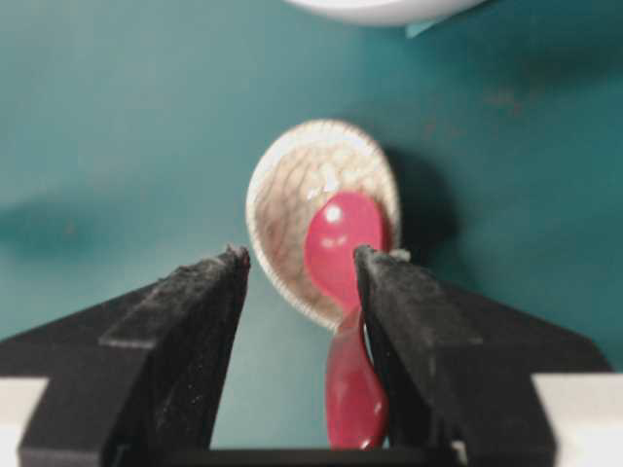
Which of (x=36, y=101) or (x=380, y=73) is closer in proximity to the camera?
(x=380, y=73)

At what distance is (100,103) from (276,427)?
8.61 inches

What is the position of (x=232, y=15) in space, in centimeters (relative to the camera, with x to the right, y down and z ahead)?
(-4.1, -12.4, 34.4)

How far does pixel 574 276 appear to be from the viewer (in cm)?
22.9

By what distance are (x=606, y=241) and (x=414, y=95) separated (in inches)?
4.04

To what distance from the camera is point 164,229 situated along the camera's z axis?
318mm

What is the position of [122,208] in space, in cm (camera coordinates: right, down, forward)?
(-9.8, -1.8, 33.4)

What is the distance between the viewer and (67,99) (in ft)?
1.26

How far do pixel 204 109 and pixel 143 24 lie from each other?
0.280 feet

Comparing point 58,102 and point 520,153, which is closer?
point 520,153

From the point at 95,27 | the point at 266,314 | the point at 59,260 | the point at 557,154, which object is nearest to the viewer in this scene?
the point at 557,154

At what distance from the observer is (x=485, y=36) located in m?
0.27

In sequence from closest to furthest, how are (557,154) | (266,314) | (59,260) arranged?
(557,154), (266,314), (59,260)

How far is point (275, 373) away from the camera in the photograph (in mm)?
269

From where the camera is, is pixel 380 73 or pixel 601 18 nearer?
pixel 601 18

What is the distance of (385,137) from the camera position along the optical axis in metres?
0.28

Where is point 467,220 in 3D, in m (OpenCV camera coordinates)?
(0.064, -0.009, 0.252)

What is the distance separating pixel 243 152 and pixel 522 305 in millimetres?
151

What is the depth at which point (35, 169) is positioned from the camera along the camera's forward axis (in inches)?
14.78

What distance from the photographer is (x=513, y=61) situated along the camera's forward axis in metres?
0.26

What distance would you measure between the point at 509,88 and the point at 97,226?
0.22 metres

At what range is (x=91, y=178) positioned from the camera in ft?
1.15

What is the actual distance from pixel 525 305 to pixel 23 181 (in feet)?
0.96
